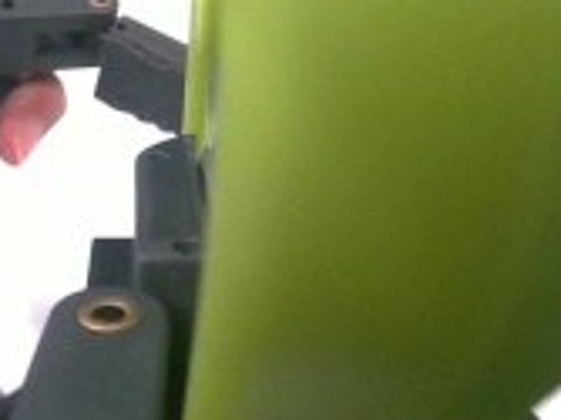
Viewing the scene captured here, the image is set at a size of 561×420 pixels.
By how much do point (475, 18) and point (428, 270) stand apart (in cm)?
1.5

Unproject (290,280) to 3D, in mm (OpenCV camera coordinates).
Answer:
(0, 4, 45)

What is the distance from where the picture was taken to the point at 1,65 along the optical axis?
0.542 ft

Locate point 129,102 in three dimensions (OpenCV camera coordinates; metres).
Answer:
(-0.039, -0.028, 0.187)

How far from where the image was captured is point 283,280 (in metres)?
0.04

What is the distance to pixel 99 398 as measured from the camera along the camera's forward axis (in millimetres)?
61

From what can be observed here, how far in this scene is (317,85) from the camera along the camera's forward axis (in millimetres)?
39

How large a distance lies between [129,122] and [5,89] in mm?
212

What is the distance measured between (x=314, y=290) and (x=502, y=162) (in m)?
0.01

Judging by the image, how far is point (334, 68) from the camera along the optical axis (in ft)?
0.13

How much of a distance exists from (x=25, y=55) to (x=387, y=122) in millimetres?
152

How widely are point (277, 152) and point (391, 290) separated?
0.01m

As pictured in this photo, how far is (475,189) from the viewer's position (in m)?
0.04

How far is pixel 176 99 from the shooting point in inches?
7.23

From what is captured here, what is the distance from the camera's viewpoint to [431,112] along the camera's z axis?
0.129 ft

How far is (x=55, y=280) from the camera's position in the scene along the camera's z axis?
315mm

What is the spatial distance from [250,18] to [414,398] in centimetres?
2.8

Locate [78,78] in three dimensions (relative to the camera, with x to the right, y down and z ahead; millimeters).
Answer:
(-117, -77, 412)
